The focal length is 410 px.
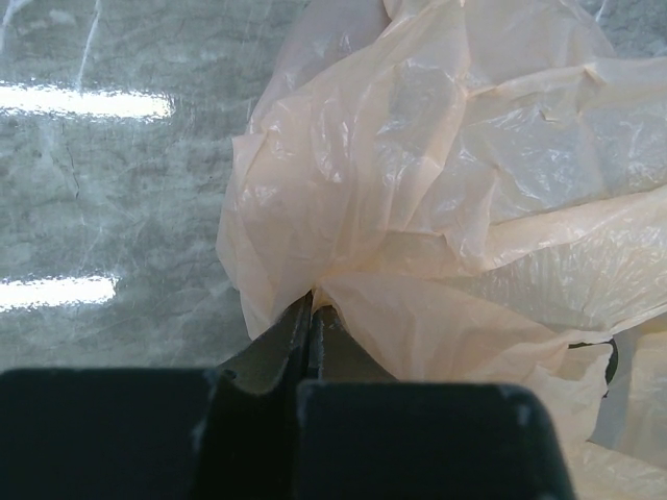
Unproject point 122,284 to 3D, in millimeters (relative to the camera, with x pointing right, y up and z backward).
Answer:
(-101, -15, -195)

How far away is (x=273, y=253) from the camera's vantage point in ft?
0.589

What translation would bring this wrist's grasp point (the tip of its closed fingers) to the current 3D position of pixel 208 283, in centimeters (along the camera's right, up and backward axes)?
(-5.7, 0.2, -5.9)

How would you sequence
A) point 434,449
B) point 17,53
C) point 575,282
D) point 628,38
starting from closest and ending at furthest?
point 434,449 < point 17,53 < point 575,282 < point 628,38

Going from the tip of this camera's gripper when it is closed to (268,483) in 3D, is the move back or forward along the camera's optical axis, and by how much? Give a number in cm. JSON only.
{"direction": "back", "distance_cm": 8.8}

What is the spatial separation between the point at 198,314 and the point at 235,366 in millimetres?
138

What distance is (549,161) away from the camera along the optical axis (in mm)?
245

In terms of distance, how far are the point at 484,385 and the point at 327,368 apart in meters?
0.050

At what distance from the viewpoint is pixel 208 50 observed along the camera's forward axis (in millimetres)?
191

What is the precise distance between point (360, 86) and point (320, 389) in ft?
0.616

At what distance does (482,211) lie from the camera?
0.756ft

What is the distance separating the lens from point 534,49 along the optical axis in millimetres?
238

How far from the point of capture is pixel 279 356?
8.6cm

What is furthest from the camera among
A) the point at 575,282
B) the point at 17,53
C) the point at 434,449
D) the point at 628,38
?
the point at 628,38

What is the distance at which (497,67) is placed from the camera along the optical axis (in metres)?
0.230

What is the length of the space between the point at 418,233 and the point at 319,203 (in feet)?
0.200

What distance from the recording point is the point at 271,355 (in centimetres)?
8.7

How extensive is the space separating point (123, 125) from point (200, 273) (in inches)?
3.05

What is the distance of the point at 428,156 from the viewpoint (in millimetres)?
210

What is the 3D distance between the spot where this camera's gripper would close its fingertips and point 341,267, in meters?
0.040

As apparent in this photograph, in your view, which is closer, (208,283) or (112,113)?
(112,113)

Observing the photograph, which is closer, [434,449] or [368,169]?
[434,449]

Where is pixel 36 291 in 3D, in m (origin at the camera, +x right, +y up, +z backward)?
(-0.134, -0.018, -0.184)

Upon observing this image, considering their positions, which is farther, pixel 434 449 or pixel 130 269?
pixel 130 269

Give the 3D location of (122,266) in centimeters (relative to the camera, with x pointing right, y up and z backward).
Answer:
(-10.0, -0.6, -19.4)

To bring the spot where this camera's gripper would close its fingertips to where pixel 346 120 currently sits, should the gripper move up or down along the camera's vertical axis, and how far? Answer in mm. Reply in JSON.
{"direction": "up", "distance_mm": 80}

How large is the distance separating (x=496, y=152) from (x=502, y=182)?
0.018m
